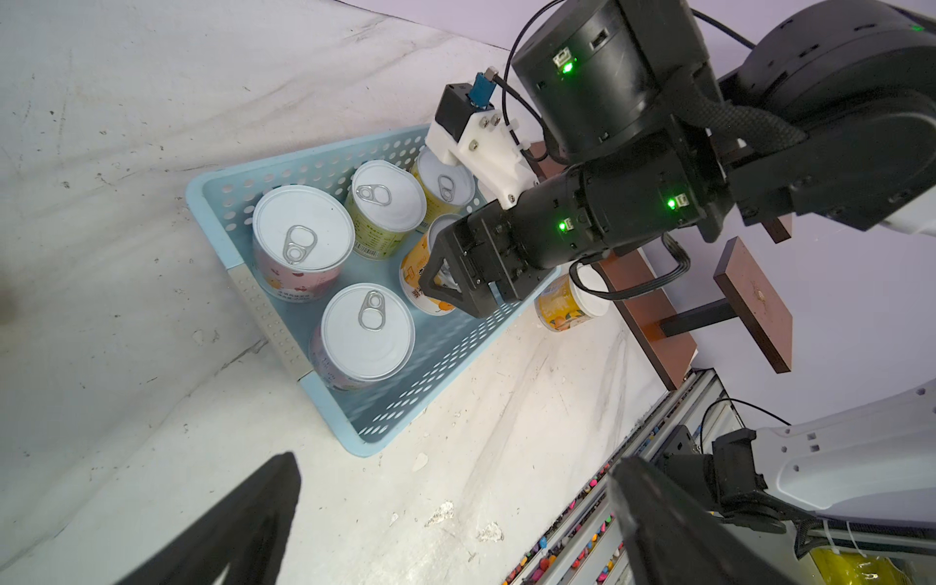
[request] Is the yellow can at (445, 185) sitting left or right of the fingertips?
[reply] left
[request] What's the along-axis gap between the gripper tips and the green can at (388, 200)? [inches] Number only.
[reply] 10.1
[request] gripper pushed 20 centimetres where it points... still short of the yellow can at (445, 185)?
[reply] yes
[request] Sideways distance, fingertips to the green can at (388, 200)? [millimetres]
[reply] 69 left
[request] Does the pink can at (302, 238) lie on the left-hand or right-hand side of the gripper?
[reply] left
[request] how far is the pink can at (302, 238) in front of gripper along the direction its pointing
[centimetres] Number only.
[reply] 18.7
